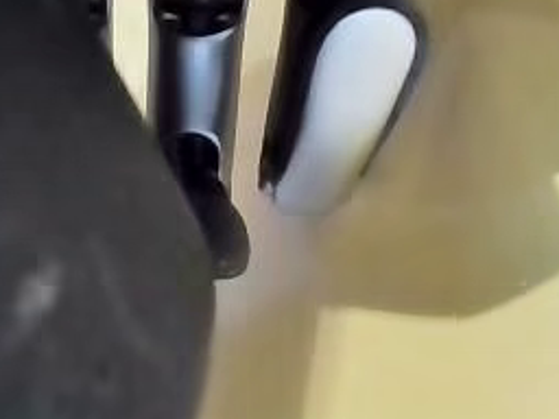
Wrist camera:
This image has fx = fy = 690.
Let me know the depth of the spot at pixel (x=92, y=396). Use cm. 5.0 cm
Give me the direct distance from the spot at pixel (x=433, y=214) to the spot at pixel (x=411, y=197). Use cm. 0.6 cm
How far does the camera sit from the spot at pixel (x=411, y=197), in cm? 14.8 cm
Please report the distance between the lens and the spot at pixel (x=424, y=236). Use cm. 14.3 cm
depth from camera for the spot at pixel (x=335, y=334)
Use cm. 14.4 cm
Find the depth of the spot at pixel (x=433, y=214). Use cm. 14.4 cm
